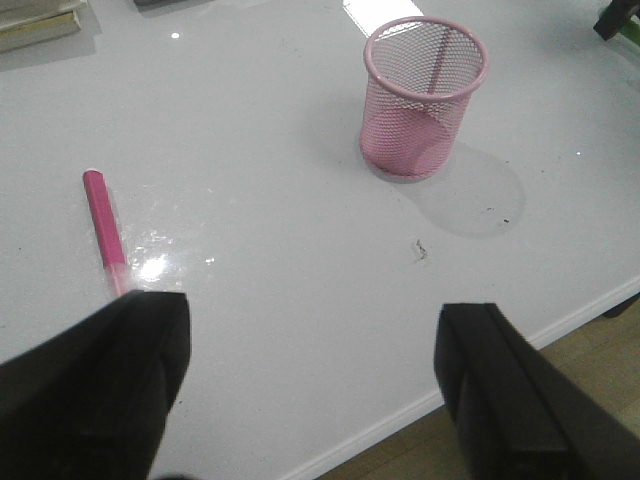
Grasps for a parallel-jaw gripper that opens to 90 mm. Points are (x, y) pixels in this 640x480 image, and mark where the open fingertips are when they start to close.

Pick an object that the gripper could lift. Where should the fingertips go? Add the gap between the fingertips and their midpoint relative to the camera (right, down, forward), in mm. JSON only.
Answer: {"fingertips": [[83, 234], [130, 218]], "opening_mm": 37, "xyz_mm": [-169, 7, 390]}

